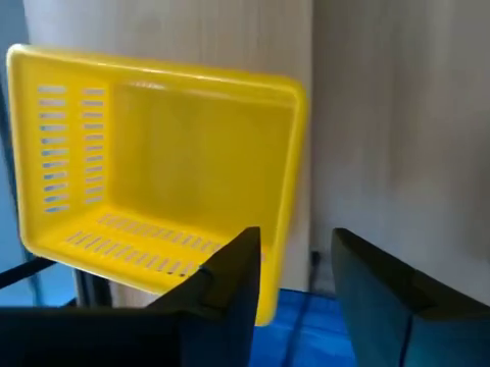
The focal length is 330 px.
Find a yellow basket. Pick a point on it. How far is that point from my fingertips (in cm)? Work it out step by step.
Where the fingertips would meet: at (302, 244), depth ≈ 11.0 cm
Yellow basket: at (152, 184), depth ≈ 22.7 cm
Forward = object depth − fingertip depth = 22.7 − 11.0 = 11.7 cm
Right of the fingertips ≈ -9.2 cm
Down from the fingertips ≈ -2.1 cm
Straight-line distance = √(forward² + right² + down²) = √(11.7² + (-9.2)² + (-2.1)²) = 15.0 cm
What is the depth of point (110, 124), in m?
0.225
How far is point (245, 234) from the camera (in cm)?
9.8
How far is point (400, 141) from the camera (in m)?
0.218
